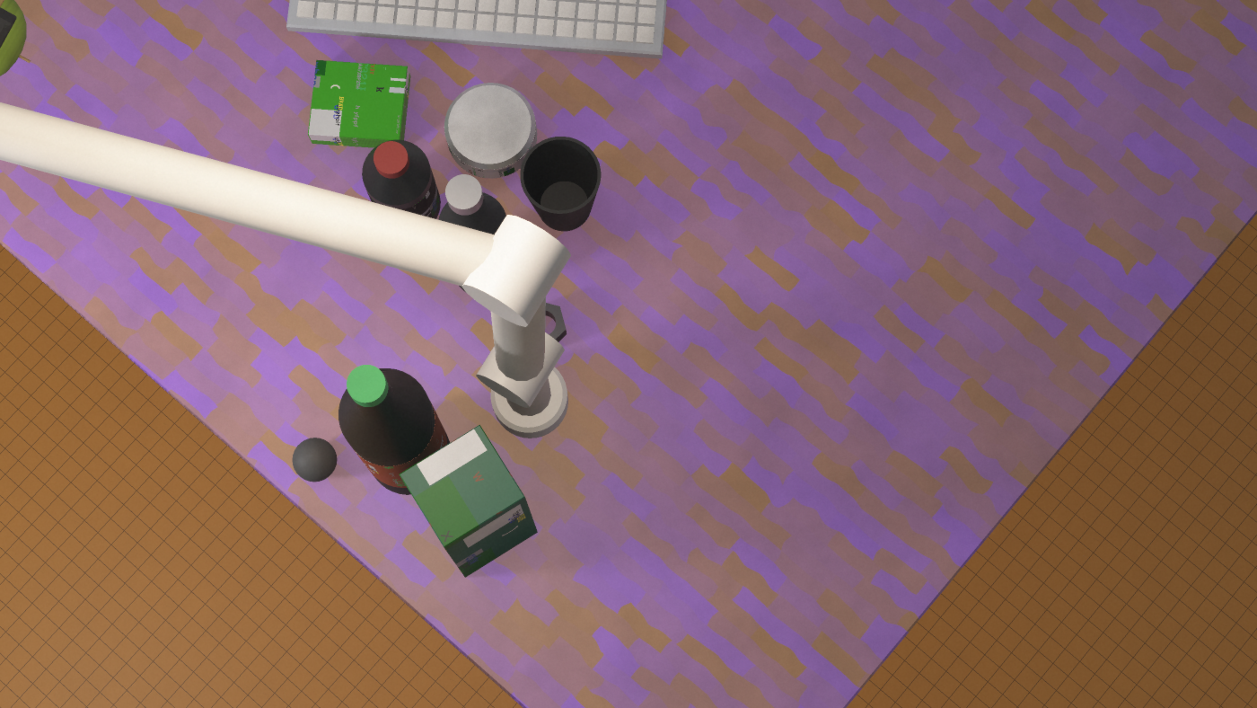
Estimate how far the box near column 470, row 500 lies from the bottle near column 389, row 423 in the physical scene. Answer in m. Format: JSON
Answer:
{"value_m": 0.09}
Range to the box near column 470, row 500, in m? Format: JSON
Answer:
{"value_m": 1.66}
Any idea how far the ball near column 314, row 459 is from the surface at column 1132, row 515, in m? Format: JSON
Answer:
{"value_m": 1.12}
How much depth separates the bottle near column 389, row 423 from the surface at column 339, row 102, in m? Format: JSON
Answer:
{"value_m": 0.27}
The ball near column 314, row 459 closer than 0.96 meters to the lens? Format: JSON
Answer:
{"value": false}
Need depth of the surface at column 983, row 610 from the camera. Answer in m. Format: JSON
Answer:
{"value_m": 2.49}
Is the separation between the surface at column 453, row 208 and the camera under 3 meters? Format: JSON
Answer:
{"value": true}
